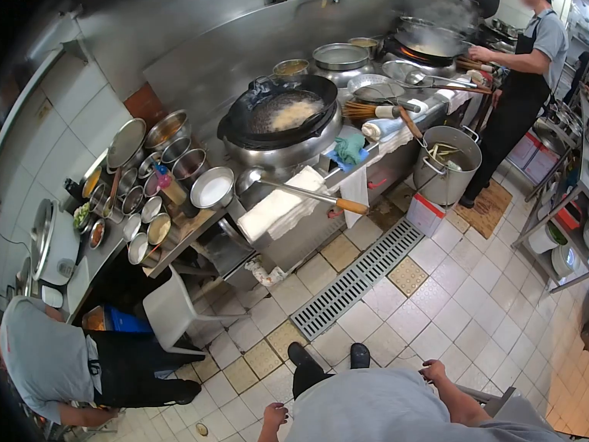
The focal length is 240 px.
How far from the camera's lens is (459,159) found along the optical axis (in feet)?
3.282

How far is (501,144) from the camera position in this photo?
1.444 metres

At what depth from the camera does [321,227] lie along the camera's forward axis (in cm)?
142.5

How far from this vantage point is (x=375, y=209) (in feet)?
5.177

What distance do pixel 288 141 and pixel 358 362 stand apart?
3.839 ft

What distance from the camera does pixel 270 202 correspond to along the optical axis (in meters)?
0.754

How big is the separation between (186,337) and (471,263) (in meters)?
2.103

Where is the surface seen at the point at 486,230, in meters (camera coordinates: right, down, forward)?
(1.427, 0.056, 1.342)

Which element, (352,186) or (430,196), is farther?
(430,196)

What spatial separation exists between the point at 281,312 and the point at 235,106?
1197mm

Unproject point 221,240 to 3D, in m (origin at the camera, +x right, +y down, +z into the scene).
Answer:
(-0.386, 0.099, 1.198)

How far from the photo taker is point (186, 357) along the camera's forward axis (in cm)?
138.9

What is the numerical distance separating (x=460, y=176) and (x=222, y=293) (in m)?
1.625

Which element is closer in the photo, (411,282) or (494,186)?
(411,282)

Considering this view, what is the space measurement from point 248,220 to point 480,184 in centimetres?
170.7

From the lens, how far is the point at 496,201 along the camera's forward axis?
4.586ft

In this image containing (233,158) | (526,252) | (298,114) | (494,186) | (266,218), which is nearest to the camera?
(266,218)

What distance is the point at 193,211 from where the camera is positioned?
0.827m

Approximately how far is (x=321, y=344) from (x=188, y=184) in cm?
113.8

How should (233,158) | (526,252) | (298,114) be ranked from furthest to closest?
(526,252) > (233,158) > (298,114)

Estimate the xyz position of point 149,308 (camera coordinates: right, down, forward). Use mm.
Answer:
(-861, 479, 1109)

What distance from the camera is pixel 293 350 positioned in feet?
4.208

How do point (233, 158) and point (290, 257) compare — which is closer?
point (233, 158)
